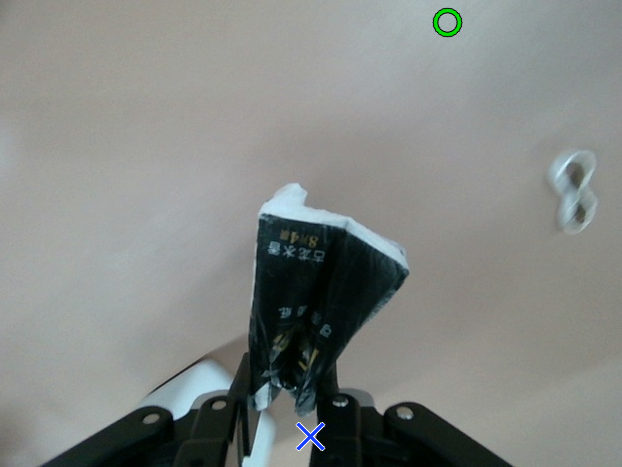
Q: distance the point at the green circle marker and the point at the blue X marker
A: about 50.1 centimeters
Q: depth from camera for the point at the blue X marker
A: about 50.3 centimeters
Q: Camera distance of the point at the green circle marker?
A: about 31.4 centimeters
